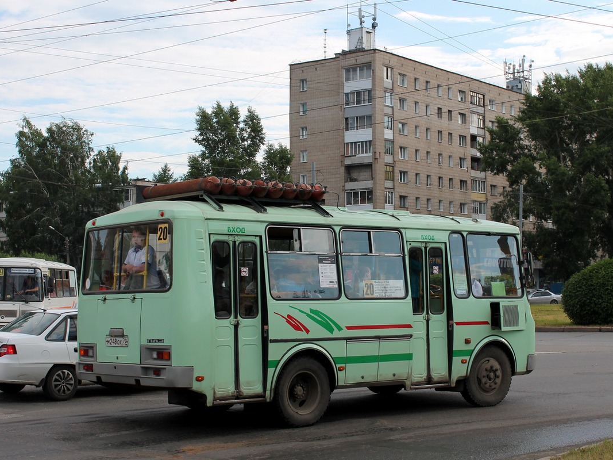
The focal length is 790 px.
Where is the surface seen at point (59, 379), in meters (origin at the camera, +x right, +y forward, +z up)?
(-4.01, 12.88, -2.42)

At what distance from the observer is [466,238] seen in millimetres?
12123

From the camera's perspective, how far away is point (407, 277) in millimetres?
11198

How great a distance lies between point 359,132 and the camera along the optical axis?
239 feet

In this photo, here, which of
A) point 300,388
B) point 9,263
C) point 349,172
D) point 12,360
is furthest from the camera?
point 349,172

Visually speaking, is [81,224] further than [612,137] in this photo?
Yes

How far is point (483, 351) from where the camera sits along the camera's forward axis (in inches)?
472

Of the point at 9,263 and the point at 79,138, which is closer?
the point at 9,263

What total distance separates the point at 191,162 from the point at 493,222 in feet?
171

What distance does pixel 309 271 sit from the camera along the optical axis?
1014cm

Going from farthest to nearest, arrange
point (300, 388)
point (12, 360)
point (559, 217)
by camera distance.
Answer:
1. point (559, 217)
2. point (12, 360)
3. point (300, 388)

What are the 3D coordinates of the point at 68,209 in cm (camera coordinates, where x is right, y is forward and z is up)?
(-2297, 7639, 197)

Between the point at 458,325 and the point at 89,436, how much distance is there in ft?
17.6

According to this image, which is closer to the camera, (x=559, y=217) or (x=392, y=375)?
(x=392, y=375)

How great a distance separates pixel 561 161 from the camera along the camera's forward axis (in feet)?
210

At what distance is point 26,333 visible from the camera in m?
13.0

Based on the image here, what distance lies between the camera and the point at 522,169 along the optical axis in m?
61.4

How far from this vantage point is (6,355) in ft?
40.7

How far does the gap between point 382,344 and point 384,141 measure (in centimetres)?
6335

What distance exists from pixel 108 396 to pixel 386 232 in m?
5.79

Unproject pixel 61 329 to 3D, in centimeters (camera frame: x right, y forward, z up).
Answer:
(-410, 1324, -166)

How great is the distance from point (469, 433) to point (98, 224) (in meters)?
5.37

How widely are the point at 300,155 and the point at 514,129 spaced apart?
70.4 ft
